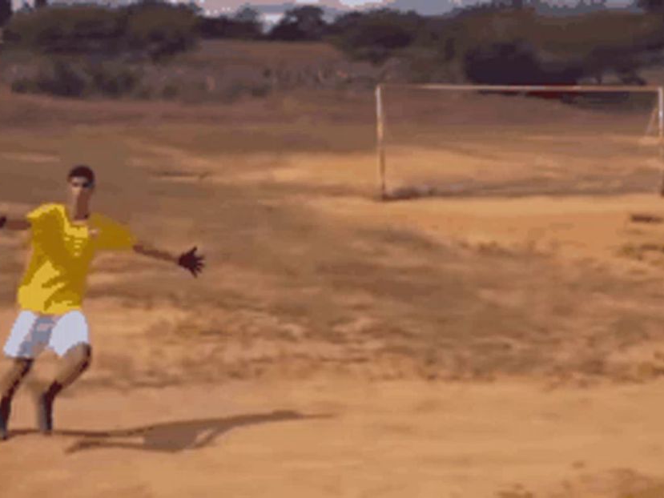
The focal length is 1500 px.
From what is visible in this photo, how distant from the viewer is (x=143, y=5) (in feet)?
242

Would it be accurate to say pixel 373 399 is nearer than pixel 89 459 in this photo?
No

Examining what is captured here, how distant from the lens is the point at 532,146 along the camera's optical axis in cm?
3785

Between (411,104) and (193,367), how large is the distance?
126 feet

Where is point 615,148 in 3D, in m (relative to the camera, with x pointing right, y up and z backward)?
(7.10, 2.52, -37.72)

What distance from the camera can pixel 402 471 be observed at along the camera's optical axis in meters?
8.16

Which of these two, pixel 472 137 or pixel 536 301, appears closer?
pixel 536 301

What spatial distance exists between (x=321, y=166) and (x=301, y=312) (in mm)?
17266

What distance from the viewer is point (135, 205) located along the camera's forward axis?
76.3ft

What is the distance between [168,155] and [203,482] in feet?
85.2

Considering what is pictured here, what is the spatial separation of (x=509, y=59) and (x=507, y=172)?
28824 mm

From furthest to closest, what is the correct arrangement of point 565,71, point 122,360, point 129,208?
point 565,71 > point 129,208 > point 122,360

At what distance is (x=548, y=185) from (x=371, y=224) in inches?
333

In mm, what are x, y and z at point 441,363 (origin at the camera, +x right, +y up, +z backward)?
(902, -939, -12364)

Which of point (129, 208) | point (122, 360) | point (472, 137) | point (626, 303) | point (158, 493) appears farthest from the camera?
point (472, 137)

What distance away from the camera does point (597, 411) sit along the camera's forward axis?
1027 cm

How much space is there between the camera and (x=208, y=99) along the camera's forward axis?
5045 cm

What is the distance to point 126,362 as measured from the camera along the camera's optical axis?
1210 centimetres

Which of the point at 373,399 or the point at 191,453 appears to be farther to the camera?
the point at 373,399

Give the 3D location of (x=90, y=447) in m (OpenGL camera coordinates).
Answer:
(-1.42, -1.17, -8.83)

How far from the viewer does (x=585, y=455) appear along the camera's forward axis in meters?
8.58

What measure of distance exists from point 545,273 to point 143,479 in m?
9.98

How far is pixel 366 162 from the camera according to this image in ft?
108
